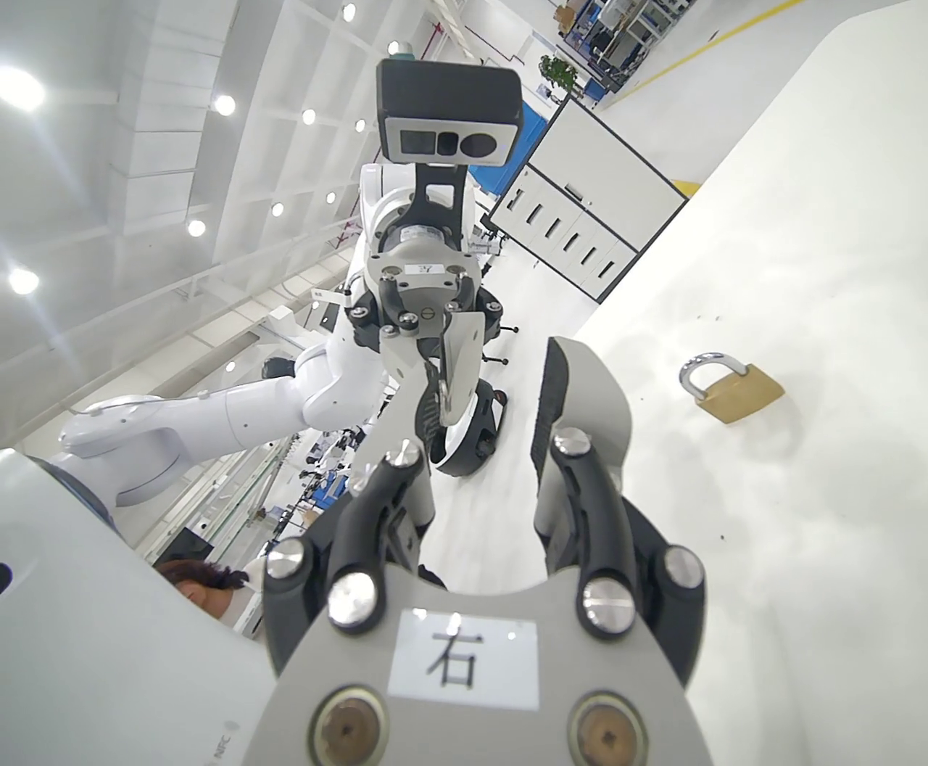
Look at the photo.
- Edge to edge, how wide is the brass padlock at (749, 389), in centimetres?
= 4.1
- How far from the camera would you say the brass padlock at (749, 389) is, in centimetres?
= 22.2
